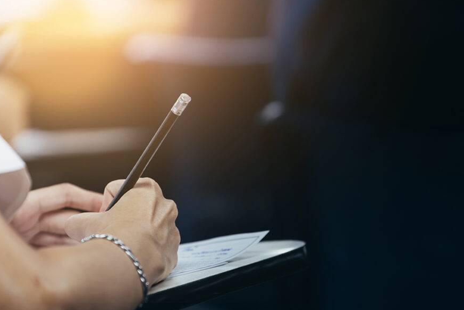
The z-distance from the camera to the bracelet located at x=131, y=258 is 67.4 centimeters.
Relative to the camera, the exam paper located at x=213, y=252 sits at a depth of 78.2 centimeters.
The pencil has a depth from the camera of 72.7 centimeters.
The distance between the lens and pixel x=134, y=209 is 72.1 centimeters.
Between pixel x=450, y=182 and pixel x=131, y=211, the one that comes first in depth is pixel x=131, y=211.
